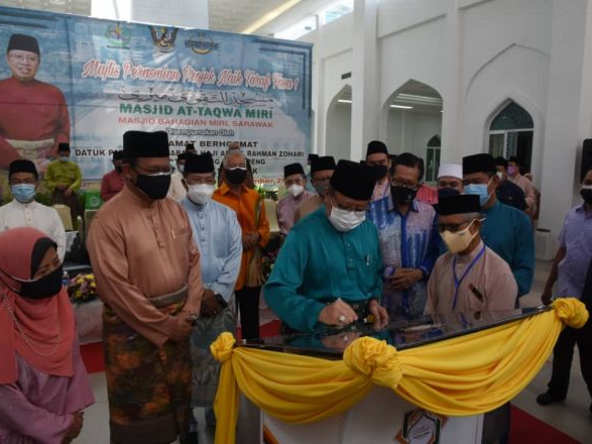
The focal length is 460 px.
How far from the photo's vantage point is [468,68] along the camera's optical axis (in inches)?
363

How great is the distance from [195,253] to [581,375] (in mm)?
3116

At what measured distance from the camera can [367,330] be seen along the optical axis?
58.8 inches

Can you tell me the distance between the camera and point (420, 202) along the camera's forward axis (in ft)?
8.86

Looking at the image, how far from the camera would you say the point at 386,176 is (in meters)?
3.54

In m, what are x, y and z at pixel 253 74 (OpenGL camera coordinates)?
(-0.72, 2.52, -7.85)

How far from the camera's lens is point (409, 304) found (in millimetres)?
2616

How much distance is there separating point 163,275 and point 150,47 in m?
6.30

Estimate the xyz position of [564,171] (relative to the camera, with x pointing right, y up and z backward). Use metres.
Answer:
(4.25, 0.81, -7.21)

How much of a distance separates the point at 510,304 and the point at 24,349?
6.31 feet

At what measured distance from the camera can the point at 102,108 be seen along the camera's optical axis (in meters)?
7.16

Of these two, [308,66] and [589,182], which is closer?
[589,182]

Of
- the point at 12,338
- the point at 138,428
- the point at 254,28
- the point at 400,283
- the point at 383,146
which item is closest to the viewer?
the point at 12,338

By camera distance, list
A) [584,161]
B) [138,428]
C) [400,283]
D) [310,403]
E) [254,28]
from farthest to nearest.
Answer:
[254,28] → [584,161] → [400,283] → [138,428] → [310,403]

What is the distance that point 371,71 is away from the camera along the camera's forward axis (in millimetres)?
11883

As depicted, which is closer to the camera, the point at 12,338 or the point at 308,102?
the point at 12,338

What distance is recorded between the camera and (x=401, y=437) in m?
1.35

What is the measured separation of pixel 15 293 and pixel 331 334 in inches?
44.3

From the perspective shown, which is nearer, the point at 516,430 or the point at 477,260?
the point at 477,260

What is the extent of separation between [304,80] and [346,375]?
765 cm

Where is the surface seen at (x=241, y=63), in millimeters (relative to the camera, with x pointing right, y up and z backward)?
(-917, 2678, -7766)

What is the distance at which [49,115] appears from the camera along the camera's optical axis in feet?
22.5

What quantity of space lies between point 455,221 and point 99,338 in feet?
11.1
